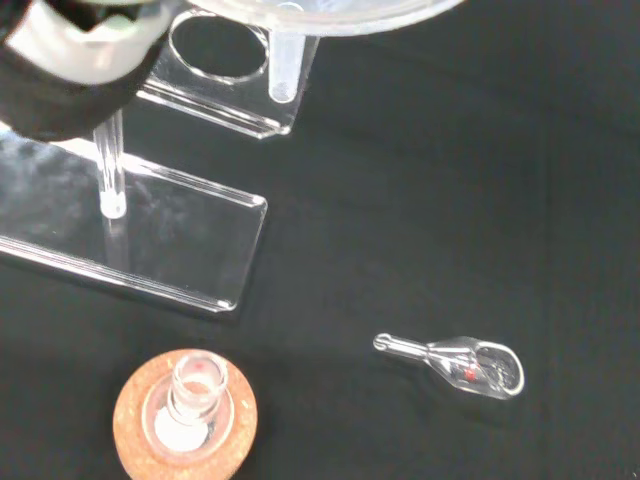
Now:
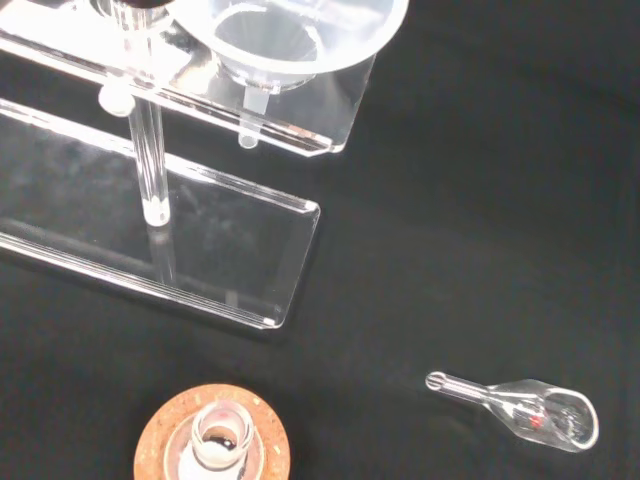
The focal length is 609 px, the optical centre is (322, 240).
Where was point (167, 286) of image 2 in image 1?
[124, 273]
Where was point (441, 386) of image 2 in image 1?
[387, 346]
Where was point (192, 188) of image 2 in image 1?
[146, 184]
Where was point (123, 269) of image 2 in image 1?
[80, 258]
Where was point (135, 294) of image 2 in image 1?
[94, 282]
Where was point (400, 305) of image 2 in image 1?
[344, 281]
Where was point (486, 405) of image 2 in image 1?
[427, 361]
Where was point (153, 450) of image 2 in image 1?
[131, 409]
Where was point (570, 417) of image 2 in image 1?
[499, 369]
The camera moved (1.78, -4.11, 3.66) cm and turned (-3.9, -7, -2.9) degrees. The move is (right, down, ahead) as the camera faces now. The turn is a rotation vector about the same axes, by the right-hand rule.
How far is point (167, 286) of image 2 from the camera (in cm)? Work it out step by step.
In image 1: (124, 273)
Lens distortion: small
Corrected for the turn = (124, 273) rotated by (3.9, 7, 2.9) degrees = (203, 223)
Shift in y = 223 - 286 = -63 px
Pixels from centre = 223 - 240 = -17 px
Depth = (focal length · move down - pixels from centre · move ahead) / shift = (609 · (-4.11) - (-17) · 3.66) / (-63) = (-2502.99 - (-62.22)) / (-63) = -2440.77 / (-63) = 38.7 cm
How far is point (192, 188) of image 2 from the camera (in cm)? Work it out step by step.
In image 1: (146, 184)
Lens distortion: small
Corrected for the turn = (146, 184) rotated by (3.9, 7, 2.9) degrees = (227, 137)
Shift in y = 137 - 188 = -51 px
Pixels from centre = 137 - 240 = -103 px
Depth = (focal length · move down - pixels from centre · move ahead) / shift = (609 · (-4.11) - (-103) · 3.66) / (-51) = (-2502.99 - (-376.98)) / (-51) = -2126.01 / (-51) = 41.7 cm
